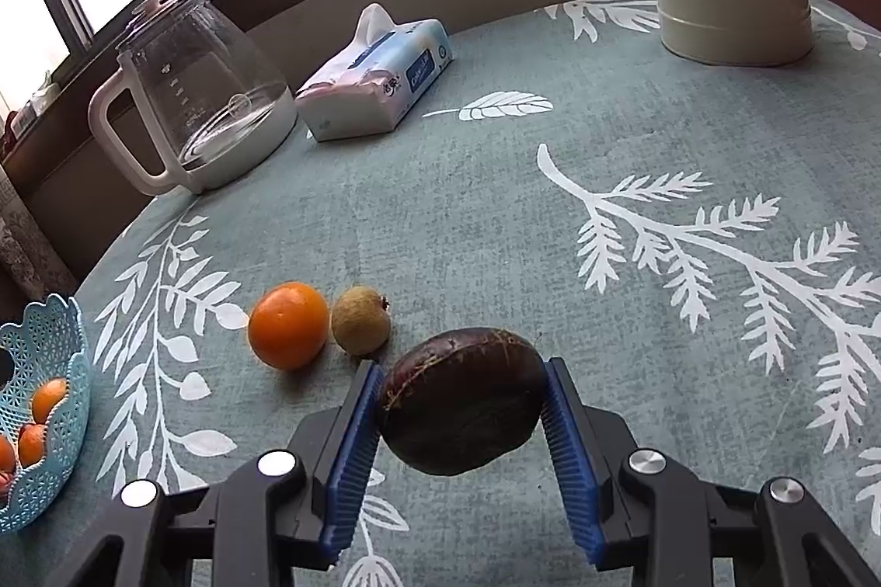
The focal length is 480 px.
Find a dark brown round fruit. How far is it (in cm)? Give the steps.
Pixel: (464, 397)
Edge pixels: (383, 439), (540, 358)
Span in pixels = √((540 − 383)² + (439 − 358)²) = 177 px
Physical span ≈ 4.0 cm
Depth = focal length × physical span ÷ span in pixels = 480 × 4.0 ÷ 177 = 10.8 cm
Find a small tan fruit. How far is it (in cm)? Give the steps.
Pixel: (360, 314)
Edge pixels: (330, 321), (390, 321)
Span in pixels = 390 − 330 = 60 px
Physical span ≈ 2.6 cm
Depth = focal length × physical span ÷ span in pixels = 480 × 2.6 ÷ 60 = 20.8 cm
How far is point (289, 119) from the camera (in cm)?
46.9
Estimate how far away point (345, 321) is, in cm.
19.5
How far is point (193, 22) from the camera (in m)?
0.365
